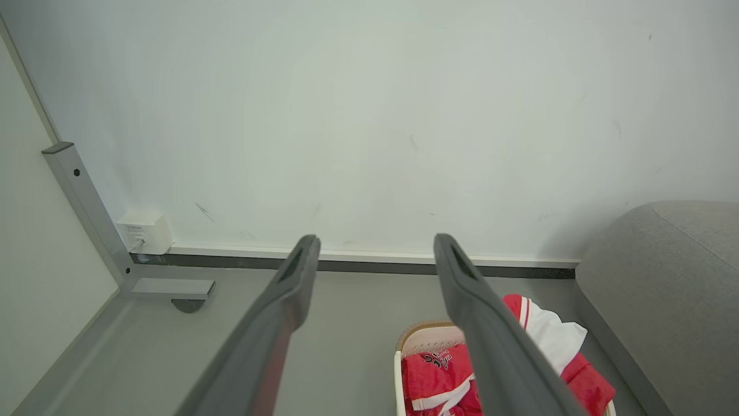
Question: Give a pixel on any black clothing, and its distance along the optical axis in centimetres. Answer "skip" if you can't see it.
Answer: skip

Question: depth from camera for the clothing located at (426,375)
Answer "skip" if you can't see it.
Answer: roughly 44 cm

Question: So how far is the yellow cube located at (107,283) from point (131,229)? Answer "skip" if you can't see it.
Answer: skip

